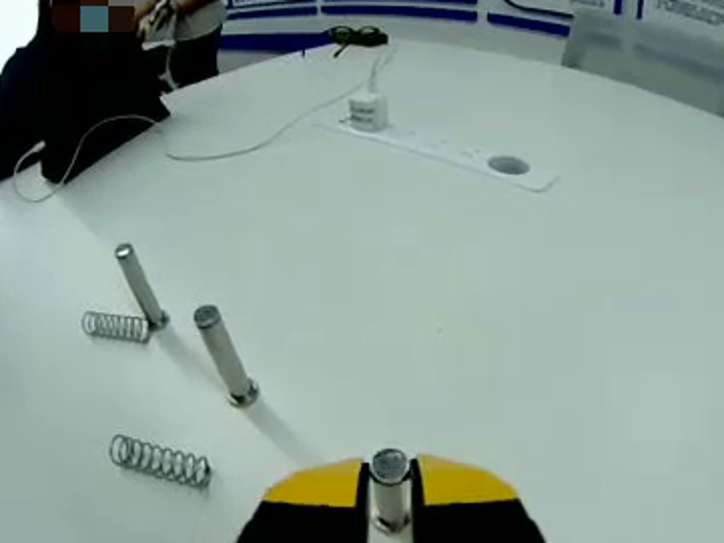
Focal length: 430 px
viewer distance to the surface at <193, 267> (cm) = 28.6
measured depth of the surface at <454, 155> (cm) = 39.9
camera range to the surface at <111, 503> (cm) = 15.0
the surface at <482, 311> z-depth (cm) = 23.6
